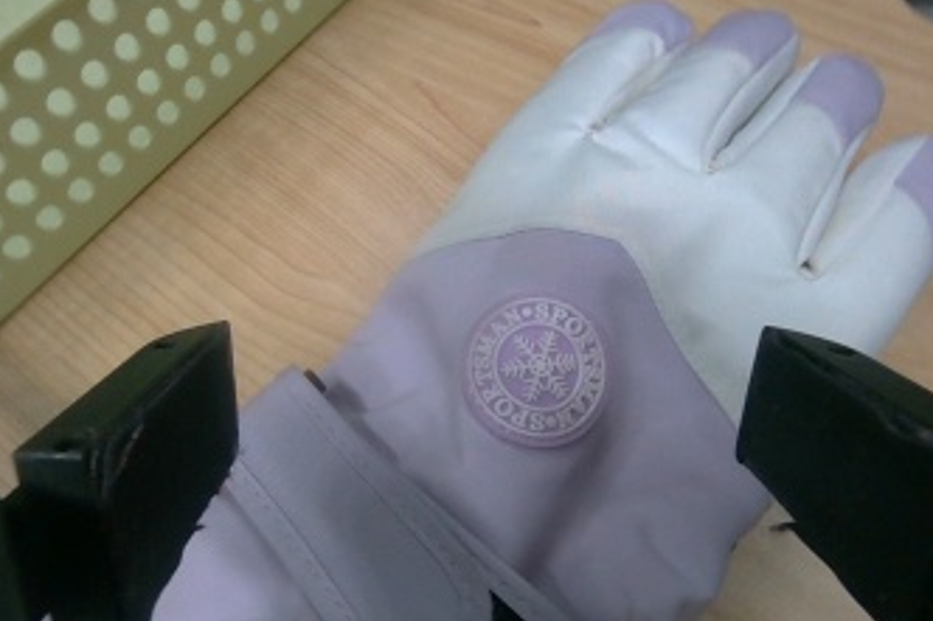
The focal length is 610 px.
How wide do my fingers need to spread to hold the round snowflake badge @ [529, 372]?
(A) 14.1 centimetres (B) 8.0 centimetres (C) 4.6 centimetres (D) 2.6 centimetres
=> (D) 2.6 centimetres
